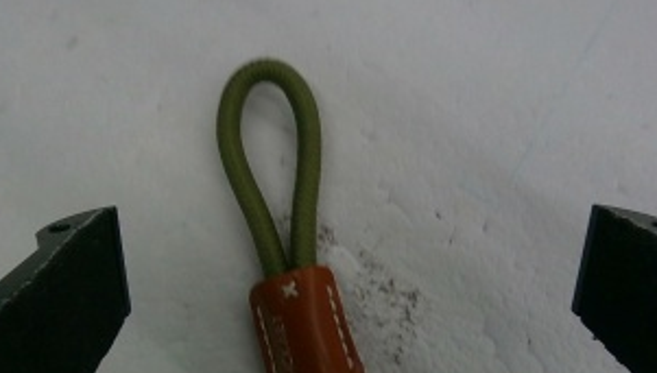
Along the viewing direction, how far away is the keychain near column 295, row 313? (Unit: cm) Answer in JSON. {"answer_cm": 12.0}
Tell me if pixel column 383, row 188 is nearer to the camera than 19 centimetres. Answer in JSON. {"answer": true}
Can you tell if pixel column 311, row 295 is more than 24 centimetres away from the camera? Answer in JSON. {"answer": false}
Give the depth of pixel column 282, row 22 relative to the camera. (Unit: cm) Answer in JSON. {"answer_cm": 16.2}
